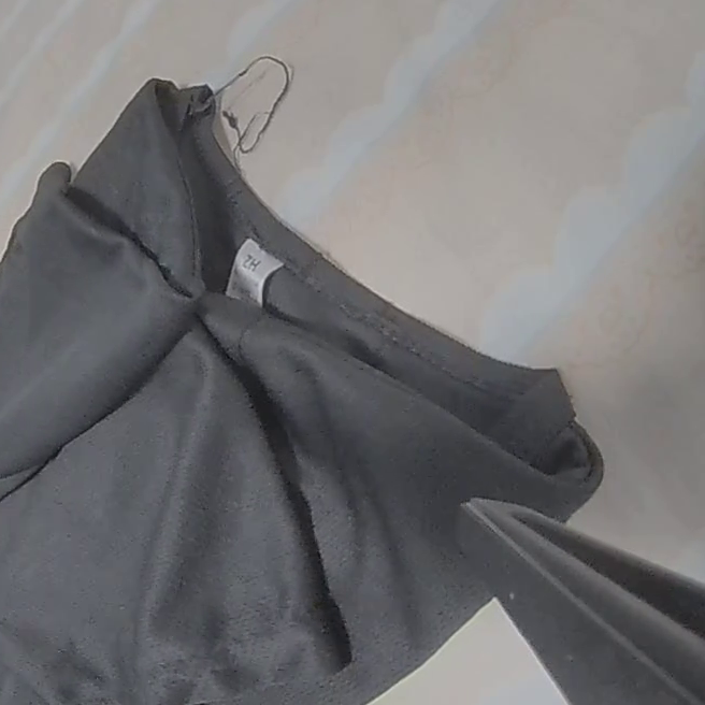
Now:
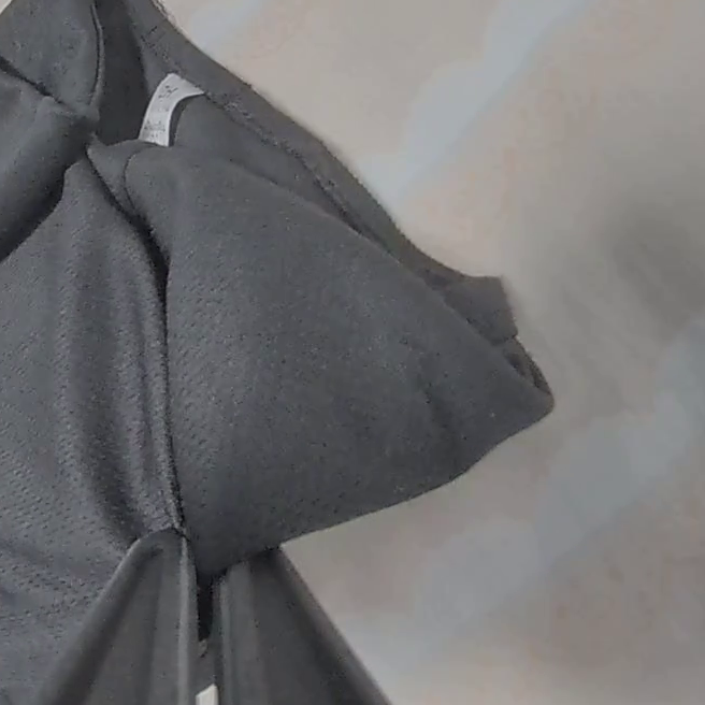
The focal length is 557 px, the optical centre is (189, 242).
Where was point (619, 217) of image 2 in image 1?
[655, 428]
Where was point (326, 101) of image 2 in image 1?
[410, 294]
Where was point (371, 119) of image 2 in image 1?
[450, 317]
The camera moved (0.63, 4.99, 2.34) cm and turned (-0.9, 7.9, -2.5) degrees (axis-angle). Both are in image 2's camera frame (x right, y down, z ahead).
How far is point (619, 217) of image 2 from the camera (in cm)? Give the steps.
In image 1: (655, 428)
Lens distortion: too large to triangulate
Depth by eye ≈ 9.2 cm
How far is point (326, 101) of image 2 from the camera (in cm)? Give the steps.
In image 1: (410, 294)
Lens distortion: too large to triangulate
Depth by eye ≈ 13.6 cm
